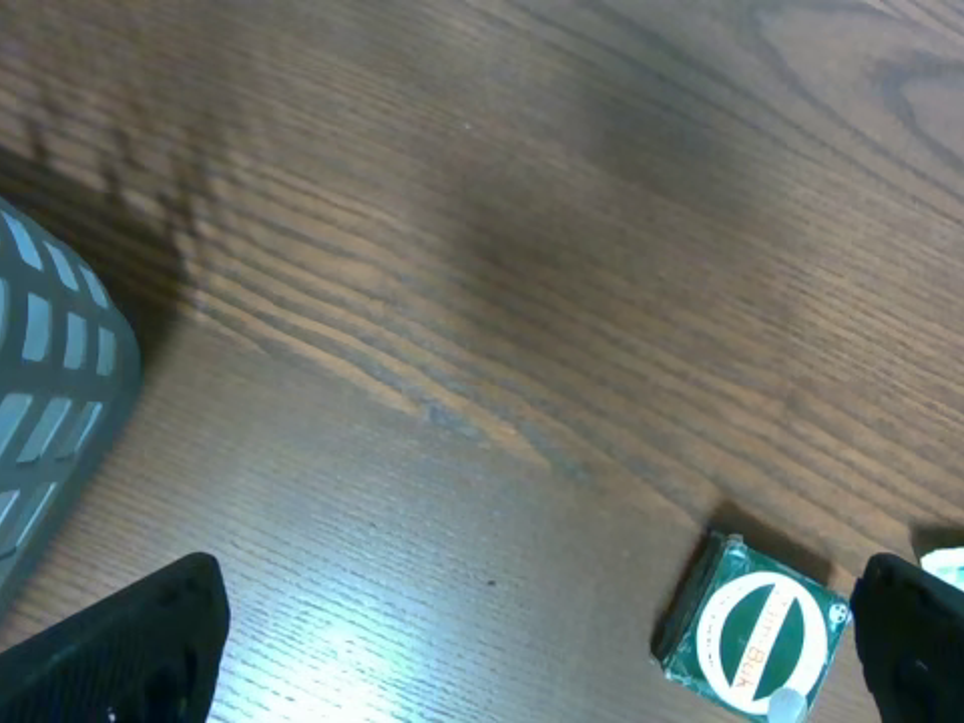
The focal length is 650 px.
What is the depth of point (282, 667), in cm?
27.1
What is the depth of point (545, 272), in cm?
30.7
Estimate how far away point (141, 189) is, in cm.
29.4
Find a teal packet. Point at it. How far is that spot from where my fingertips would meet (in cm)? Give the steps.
Where the fingertips would meet: at (528, 593), depth ~ 9.5 cm
Teal packet: at (752, 631), depth ~ 26.7 cm
Forward = object depth - fingertip depth = 26.7 - 9.5 = 17.2 cm
Right of the fingertips ~ 9.0 cm
Down from the fingertips ~ 7.7 cm
Straight-line distance = sqrt(forward**2 + right**2 + down**2) = sqrt(17.2**2 + 9.0**2 + 7.7**2) = 20.9 cm
